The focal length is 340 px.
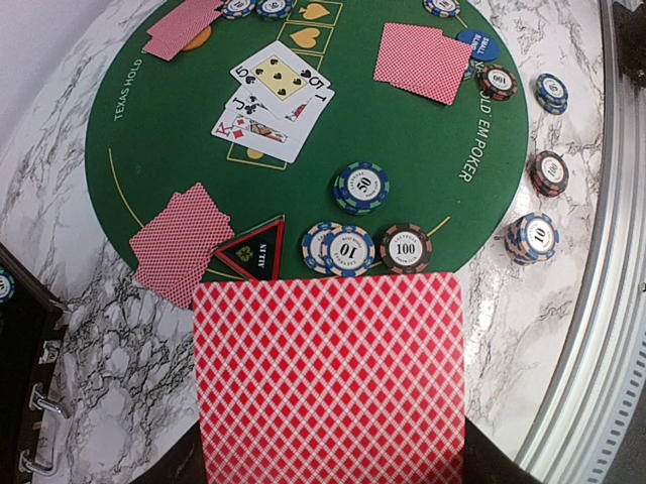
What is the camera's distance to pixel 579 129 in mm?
285

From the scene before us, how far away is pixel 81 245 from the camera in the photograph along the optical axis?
283mm

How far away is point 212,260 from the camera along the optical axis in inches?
10.72

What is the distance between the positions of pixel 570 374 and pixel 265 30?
464 mm

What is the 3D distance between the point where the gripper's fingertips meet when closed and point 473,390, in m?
0.204

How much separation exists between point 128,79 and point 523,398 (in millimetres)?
524

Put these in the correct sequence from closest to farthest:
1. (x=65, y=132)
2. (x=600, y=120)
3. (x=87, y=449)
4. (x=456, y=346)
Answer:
(x=456, y=346) → (x=87, y=449) → (x=600, y=120) → (x=65, y=132)

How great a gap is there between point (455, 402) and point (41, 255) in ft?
1.338

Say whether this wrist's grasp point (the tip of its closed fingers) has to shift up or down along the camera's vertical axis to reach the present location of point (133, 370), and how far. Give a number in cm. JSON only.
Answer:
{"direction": "down", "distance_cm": 5.7}

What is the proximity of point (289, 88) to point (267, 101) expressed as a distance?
0.024 m

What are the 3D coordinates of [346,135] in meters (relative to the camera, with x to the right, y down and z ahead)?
(0.015, -0.100, 0.288)

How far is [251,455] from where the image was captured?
6.8cm

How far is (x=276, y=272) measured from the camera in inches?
10.48

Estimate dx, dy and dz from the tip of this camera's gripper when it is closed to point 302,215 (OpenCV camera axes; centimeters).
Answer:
(-2.3, -8.1, 18.3)

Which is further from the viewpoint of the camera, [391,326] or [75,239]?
[75,239]

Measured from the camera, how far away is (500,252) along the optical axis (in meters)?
0.266

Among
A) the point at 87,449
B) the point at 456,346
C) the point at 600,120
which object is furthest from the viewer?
the point at 600,120

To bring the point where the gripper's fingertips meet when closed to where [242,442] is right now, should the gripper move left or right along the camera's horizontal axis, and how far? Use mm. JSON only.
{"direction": "left", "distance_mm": 21}

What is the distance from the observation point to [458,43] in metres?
0.298

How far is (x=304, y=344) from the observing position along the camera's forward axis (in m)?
0.072

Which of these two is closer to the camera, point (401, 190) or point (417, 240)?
point (417, 240)

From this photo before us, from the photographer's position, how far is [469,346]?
254 mm

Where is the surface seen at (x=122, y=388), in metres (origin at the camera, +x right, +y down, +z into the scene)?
(-0.191, 0.129, 0.257)

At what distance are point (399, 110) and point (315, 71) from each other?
0.092m

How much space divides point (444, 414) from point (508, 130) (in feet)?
0.990

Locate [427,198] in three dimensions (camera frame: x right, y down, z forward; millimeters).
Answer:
(82, -42, 275)
